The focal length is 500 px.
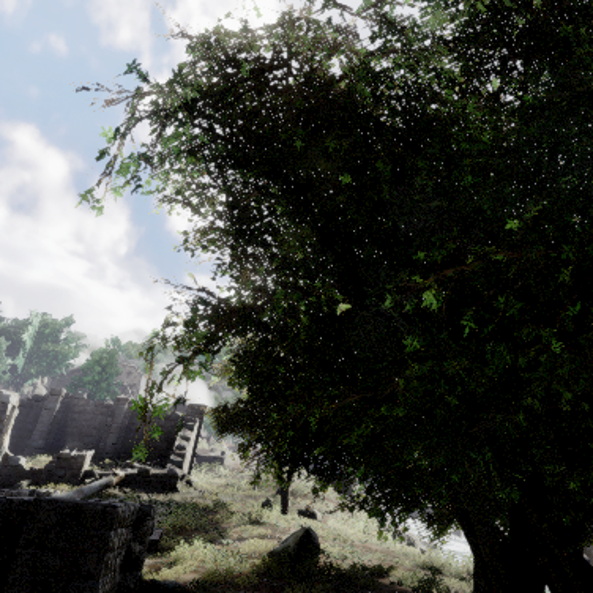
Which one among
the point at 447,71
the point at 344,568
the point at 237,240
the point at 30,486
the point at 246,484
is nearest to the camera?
the point at 447,71

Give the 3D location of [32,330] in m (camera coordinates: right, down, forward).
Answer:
(-32.65, 3.53, 68.40)

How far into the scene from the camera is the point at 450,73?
2.95 metres

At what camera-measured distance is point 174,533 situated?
66.7 feet

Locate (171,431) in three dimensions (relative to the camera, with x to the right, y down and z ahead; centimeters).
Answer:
(-851, 906, 3820)

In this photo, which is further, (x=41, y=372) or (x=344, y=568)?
(x=41, y=372)

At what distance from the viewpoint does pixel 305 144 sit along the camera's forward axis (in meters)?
3.62

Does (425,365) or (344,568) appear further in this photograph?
(344,568)

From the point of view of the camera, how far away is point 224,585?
14714mm

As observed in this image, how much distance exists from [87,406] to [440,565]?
26960 mm

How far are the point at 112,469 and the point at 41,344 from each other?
4757cm

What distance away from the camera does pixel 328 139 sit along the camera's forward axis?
3387 millimetres

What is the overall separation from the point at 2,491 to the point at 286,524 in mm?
10217

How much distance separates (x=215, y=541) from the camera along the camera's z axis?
19679 millimetres

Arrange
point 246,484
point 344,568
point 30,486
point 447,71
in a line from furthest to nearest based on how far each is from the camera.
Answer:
point 246,484 > point 30,486 > point 344,568 > point 447,71

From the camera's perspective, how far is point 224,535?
20.2 metres

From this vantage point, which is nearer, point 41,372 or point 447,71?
point 447,71

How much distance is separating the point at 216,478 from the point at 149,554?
79.3 ft

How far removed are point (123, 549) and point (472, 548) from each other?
30.5 ft

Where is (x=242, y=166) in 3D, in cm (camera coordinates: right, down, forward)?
(-44, -112, 422)

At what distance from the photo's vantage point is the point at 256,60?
3294mm

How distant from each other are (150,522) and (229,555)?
430cm

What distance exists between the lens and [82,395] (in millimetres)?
38196
